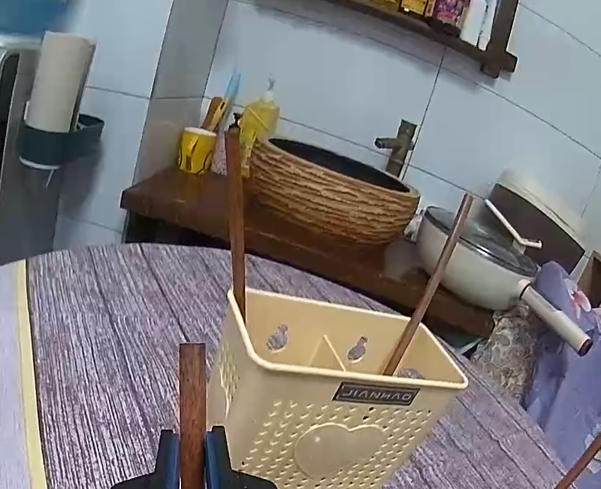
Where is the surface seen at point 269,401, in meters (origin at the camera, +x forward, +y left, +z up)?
(0.210, 0.013, -0.074)

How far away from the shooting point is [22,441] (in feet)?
0.85

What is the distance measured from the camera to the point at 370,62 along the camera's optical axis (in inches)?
46.52

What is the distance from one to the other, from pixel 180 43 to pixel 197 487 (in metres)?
0.97

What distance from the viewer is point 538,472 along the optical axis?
0.46m

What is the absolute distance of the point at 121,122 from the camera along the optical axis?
2.839 feet

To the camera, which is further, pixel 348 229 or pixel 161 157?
pixel 161 157

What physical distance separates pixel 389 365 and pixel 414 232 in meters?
0.94

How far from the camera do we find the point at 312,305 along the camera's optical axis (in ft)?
0.92

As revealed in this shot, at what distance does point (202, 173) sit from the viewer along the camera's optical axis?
1127mm

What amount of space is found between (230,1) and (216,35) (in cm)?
11.9

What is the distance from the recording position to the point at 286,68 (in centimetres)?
119.7

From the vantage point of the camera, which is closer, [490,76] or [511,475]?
[511,475]

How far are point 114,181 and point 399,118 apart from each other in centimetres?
76.3

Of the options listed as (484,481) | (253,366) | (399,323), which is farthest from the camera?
(484,481)

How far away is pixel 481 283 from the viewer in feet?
2.83

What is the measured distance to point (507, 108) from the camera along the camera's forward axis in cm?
119.2

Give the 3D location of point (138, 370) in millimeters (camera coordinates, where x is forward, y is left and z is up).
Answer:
(382, 143, -112)

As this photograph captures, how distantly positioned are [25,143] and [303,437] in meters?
0.69

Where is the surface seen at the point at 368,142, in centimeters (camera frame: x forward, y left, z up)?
(124.6, -19.4, 28.1)

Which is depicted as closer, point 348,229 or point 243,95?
point 348,229

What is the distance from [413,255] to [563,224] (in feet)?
1.38

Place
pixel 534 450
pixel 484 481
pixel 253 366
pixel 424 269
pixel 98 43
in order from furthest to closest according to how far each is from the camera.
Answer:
1. pixel 424 269
2. pixel 98 43
3. pixel 534 450
4. pixel 484 481
5. pixel 253 366
